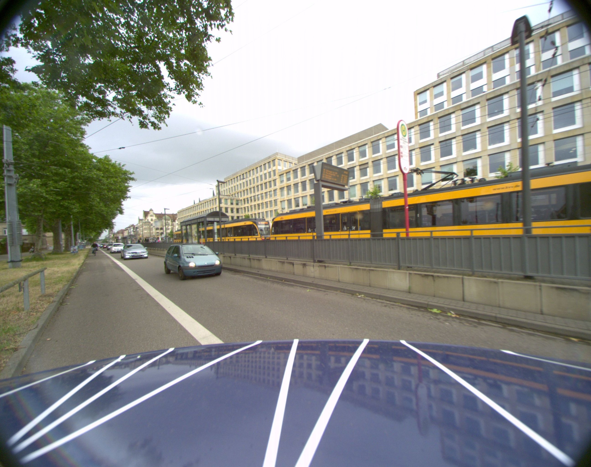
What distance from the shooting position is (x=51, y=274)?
10818 millimetres

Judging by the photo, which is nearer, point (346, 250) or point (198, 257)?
point (346, 250)

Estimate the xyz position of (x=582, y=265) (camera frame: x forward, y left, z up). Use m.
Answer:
(3.17, -4.37, -0.45)

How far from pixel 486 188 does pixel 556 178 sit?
207cm

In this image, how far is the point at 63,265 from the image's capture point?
15095 mm

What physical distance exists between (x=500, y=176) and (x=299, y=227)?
74.4 feet

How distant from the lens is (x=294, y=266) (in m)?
7.67

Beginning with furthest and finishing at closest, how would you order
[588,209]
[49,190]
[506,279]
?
[49,190] > [588,209] > [506,279]

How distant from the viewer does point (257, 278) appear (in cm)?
868

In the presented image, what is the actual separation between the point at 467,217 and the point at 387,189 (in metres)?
27.4

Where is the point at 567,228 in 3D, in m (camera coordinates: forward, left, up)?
(8.03, -10.47, 0.29)

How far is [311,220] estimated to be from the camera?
17.8 m

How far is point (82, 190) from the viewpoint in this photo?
20992mm

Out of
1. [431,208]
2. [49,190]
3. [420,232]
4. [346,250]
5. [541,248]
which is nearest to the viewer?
[541,248]

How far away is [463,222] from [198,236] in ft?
56.9

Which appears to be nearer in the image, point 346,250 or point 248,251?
point 346,250

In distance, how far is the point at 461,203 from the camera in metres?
10.3

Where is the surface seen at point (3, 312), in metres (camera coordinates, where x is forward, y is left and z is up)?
(5.06, 7.14, -1.86)

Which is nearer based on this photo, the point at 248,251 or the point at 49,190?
the point at 248,251

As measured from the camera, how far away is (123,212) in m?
49.7

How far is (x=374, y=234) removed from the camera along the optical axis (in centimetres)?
1386

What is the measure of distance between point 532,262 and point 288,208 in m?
52.5

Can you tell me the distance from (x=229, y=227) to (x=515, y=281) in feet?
93.4
